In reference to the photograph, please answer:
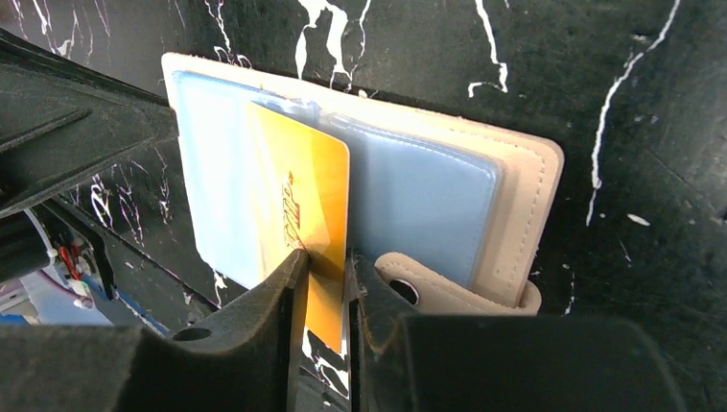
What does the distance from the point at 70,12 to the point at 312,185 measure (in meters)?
0.18

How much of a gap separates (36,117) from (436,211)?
155 mm

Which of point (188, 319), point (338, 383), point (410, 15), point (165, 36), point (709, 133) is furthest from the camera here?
point (188, 319)

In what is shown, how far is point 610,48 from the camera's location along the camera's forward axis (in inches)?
3.50

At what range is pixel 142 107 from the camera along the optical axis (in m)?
0.17

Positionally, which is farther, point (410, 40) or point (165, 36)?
point (165, 36)

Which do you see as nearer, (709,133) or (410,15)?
(709,133)

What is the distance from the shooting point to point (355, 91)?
130mm

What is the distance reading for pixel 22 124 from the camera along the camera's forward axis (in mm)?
153

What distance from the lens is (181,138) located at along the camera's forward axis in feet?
0.59

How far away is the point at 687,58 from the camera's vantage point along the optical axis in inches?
3.26

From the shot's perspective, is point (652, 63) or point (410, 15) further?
point (410, 15)

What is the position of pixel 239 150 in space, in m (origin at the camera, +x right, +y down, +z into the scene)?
(-0.049, -0.022, 0.160)

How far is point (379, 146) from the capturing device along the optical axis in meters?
0.12

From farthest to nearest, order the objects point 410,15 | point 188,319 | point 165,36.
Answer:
point 188,319, point 165,36, point 410,15

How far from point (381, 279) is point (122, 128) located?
132mm

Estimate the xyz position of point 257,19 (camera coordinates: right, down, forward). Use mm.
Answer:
(-37, -64, 141)

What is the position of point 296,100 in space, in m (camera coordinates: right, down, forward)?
(-0.023, -0.036, 0.140)

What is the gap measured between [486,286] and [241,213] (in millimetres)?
105

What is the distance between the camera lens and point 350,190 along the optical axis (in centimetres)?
13.7

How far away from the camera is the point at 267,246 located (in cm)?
16.8

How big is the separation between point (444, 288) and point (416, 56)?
63 mm

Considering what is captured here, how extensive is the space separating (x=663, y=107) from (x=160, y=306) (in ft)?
1.05
